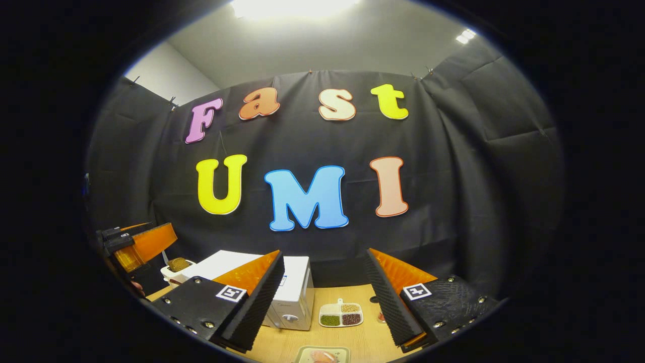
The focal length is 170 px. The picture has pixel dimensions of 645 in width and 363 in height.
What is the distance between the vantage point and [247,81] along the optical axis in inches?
29.22

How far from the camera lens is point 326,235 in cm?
65.4

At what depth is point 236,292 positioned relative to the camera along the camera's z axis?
61 millimetres

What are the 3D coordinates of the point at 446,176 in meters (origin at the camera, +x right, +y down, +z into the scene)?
(0.644, -0.047, 0.660)

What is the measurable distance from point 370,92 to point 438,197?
74.5cm

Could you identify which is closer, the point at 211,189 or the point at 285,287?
the point at 285,287

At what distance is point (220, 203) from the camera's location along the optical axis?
2.102 ft

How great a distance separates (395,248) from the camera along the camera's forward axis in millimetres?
637

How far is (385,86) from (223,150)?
39.33 inches

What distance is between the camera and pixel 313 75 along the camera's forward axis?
0.767 meters

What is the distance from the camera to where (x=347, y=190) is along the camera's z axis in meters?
0.676

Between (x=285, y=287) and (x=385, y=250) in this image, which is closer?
(x=285, y=287)

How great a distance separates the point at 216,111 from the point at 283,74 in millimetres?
488

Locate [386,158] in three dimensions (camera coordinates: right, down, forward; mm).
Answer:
(291, -136, 693)

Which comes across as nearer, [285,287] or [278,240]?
[285,287]

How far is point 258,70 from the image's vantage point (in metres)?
1.513

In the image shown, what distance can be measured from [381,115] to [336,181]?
0.460m

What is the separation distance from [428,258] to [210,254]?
1.133 m

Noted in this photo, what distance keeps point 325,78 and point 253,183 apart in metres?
0.783

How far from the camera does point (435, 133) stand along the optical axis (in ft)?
2.235

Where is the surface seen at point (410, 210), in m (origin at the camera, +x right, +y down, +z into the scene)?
(0.402, 0.135, 0.660)
